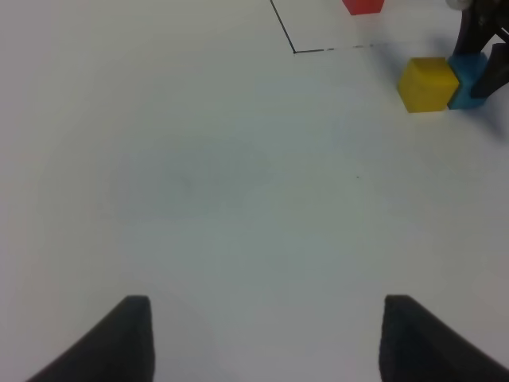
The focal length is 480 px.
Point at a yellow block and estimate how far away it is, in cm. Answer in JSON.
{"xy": [428, 85], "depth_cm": 46.0}
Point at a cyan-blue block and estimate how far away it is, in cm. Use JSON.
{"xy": [469, 67], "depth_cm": 47.5}
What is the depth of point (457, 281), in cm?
38.2
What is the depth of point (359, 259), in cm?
38.6
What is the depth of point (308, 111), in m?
0.475
